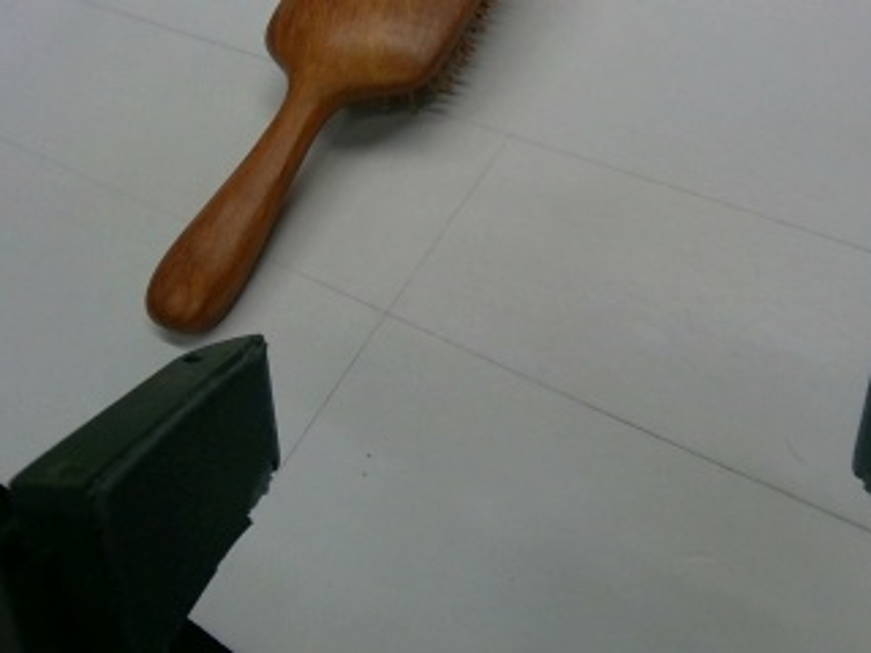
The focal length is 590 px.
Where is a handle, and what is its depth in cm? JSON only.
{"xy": [205, 265], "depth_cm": 20.4}
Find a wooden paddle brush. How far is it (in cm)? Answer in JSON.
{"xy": [357, 50], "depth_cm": 22.2}
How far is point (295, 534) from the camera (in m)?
0.18
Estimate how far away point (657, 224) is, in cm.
21.7
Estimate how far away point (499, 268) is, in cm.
21.5
